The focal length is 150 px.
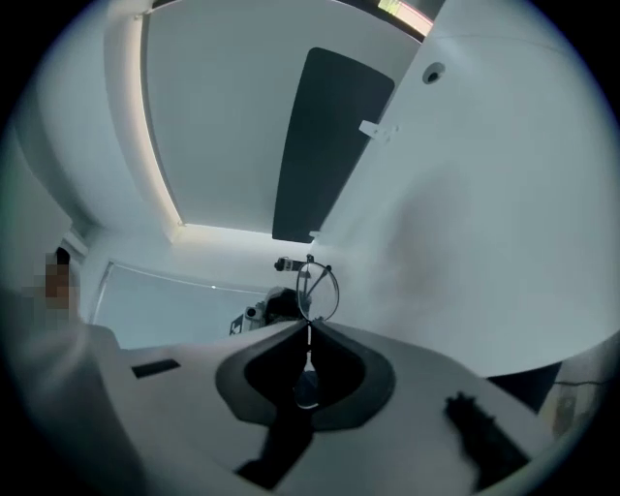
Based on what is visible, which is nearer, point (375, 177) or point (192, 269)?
point (375, 177)

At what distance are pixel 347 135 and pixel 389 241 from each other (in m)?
0.33

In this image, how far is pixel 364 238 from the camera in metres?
0.38

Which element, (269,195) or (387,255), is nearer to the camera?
(387,255)

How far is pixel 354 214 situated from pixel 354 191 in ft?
0.27

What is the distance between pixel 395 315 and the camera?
244 millimetres

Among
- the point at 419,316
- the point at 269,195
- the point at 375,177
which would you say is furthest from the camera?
the point at 269,195

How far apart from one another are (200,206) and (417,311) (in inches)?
41.43

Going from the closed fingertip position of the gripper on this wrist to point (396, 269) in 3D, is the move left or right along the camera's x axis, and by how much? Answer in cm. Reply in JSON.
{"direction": "right", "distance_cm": 17.5}

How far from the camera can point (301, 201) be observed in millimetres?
572

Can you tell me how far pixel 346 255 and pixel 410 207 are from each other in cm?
25.6

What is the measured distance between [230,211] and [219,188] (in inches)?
6.59

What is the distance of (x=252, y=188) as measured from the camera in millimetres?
675

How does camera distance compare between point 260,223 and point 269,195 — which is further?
point 260,223

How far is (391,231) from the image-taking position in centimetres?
28.8

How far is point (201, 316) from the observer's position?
0.68 m

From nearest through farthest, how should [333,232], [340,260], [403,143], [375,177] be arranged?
1. [403,143]
2. [375,177]
3. [340,260]
4. [333,232]

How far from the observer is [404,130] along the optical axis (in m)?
0.25

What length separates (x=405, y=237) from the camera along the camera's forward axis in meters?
0.25

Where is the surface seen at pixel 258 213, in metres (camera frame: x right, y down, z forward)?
(-0.312, -0.201, 0.822)

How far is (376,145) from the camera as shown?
0.35m

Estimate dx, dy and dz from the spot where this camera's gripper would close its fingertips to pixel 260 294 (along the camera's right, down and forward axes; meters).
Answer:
(-0.298, 0.230, 0.717)

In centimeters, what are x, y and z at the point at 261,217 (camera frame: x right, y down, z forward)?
(-30.4, -18.3, 85.0)

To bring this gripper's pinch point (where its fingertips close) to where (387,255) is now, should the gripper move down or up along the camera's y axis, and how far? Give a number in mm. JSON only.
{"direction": "up", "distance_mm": 37}

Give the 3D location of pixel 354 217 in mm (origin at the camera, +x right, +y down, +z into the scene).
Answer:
(135, -95, 445)

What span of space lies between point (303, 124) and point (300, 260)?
2.491 ft

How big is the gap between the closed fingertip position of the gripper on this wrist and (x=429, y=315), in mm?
211
